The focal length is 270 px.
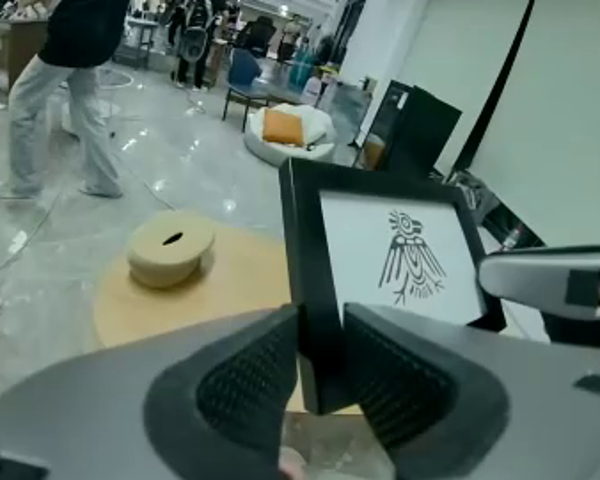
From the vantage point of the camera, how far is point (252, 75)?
99.61 inches

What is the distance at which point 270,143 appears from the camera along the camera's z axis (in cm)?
218.9

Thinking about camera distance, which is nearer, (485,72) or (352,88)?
(485,72)

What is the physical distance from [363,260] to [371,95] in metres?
3.568

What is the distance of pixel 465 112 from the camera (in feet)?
6.024

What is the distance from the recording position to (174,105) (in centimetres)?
258.7

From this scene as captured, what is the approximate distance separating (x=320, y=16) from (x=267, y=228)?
6.184m

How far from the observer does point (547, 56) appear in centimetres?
109.3

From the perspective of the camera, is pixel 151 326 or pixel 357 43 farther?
pixel 357 43

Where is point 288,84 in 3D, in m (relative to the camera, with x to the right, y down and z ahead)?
(-0.250, -2.943, 4.523)

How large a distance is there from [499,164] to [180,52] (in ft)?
12.938

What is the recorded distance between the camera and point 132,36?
3177 mm

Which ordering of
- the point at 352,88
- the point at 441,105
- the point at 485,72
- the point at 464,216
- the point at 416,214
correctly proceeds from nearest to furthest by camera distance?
the point at 416,214 → the point at 464,216 → the point at 441,105 → the point at 485,72 → the point at 352,88

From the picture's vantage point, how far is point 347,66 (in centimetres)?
428.5

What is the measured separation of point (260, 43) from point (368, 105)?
271.0 centimetres

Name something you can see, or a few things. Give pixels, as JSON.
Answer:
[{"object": "person", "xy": [82, 18]}]

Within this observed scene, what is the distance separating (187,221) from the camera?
65.4 centimetres

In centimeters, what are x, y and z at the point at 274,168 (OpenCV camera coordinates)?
(-22.7, -61.2, 223.7)
